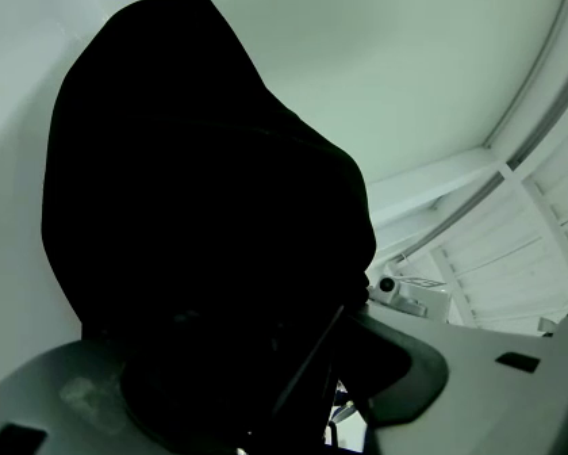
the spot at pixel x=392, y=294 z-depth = 216 millimetres
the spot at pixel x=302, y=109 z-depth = 537 millimetres
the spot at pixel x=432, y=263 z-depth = 2494 millimetres
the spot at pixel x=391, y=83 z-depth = 519 millimetres
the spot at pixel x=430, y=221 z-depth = 1993 millimetres
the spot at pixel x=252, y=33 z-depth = 310 millimetres
